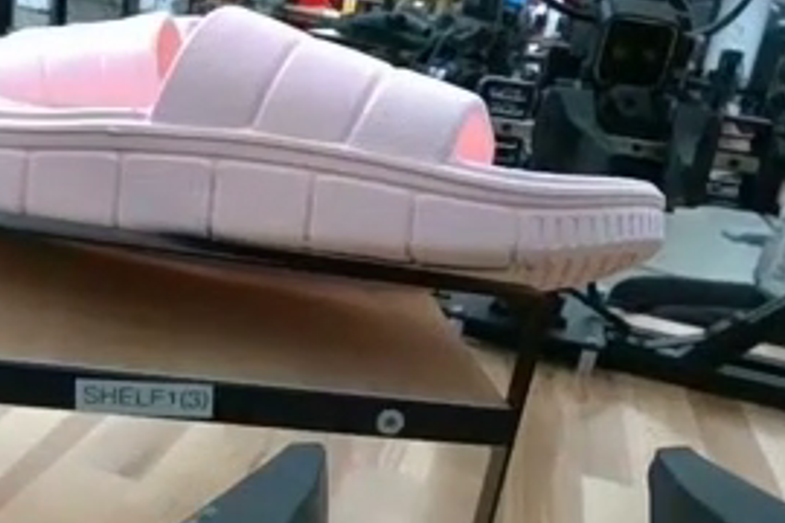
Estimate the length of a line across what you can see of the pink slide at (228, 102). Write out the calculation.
Actual size: about 5.8 cm
Edges: (210, 237), (242, 10)
Size in the image = sqrt((242 - 210)^2 + (237 - 10)^2) = 229 px
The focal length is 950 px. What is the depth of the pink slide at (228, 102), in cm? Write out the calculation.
Depth = focal length * actual size / size in the image = 950 * 5.8 / 229 = 24.1 cm
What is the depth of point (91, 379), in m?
0.23
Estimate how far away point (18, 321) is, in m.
0.24
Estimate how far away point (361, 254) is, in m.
0.22
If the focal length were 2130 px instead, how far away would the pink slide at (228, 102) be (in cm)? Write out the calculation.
Depth = focal length * actual size / size in the image = 2130 * 5.8 / 229 = 53.9 cm
